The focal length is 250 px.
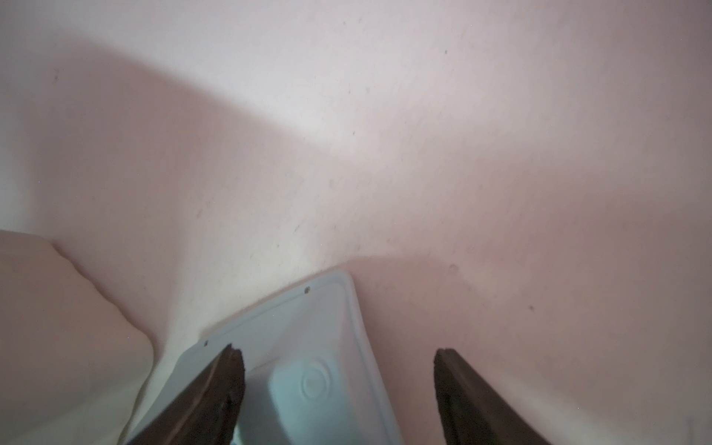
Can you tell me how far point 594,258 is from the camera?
0.107 m

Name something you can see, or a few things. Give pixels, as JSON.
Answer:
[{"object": "light blue calculator", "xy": [308, 347]}]

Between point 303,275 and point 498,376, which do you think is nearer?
point 498,376

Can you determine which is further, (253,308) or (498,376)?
(253,308)

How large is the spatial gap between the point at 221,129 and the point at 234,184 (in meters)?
0.039

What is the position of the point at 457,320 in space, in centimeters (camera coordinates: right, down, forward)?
(5.5, 4.5, 12.1)

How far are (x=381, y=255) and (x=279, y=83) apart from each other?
0.402ft

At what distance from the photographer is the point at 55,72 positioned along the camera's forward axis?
0.807ft

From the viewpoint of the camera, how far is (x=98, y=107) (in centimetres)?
21.9

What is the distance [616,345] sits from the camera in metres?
0.103

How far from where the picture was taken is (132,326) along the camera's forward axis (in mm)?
176

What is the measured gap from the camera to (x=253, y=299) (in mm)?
155

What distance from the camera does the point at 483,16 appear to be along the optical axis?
0.130 meters

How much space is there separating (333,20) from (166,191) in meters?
0.160

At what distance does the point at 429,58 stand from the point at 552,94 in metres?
0.061

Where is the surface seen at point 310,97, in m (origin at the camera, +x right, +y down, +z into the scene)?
(-0.021, -0.072, 0.155)

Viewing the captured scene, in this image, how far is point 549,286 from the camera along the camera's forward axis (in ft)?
0.366

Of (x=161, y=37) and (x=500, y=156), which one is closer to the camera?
(x=500, y=156)
